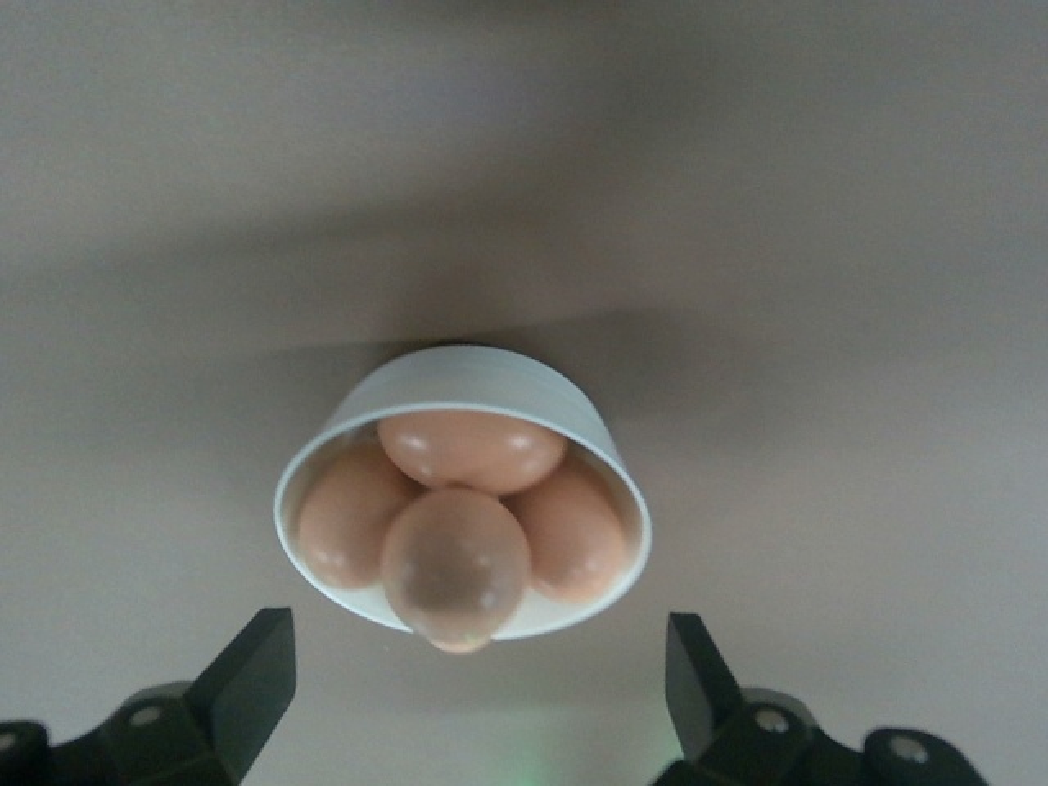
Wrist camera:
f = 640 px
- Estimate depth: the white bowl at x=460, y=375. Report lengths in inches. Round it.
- About 7 in from the camera.
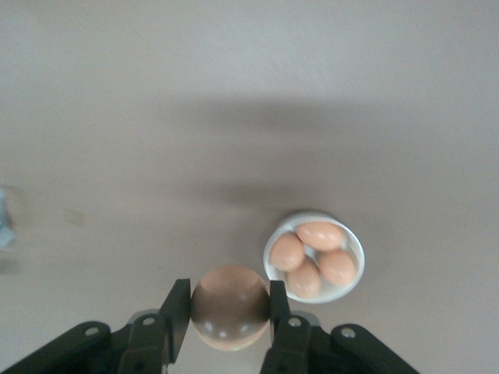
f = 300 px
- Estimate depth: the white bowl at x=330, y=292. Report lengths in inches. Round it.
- About 15 in from the camera.
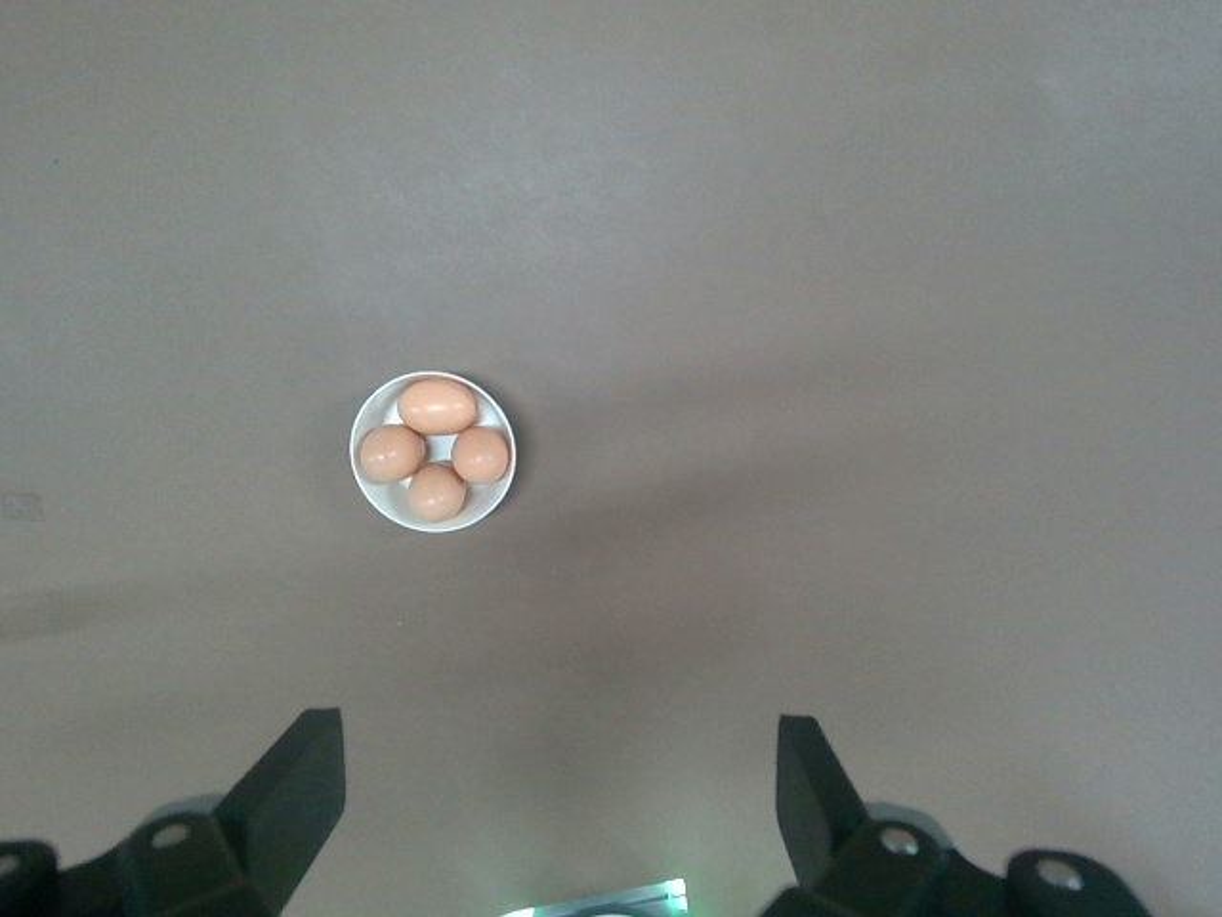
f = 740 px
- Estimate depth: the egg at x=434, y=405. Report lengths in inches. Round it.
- About 21 in from the camera.
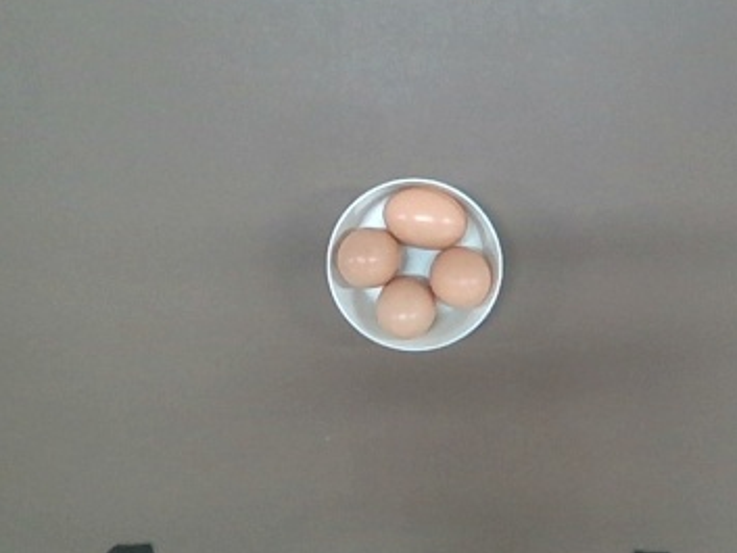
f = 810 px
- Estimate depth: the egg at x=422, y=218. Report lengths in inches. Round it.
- About 21 in from the camera.
